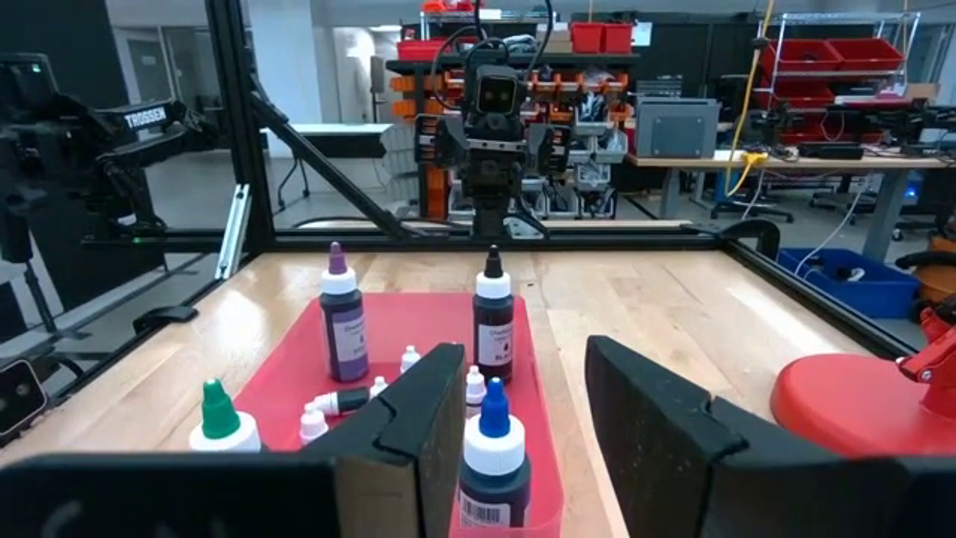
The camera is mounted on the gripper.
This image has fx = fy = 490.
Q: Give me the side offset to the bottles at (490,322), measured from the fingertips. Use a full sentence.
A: The TCP must translate sideways to align with the bottles at (490,322), by 0.2 centimetres left.
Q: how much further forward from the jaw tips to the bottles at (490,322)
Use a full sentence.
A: The remaining forward travel before the fingers are even with the bottles at (490,322) is 25.8 centimetres.
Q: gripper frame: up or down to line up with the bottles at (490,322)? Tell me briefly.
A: Move the gripper down.
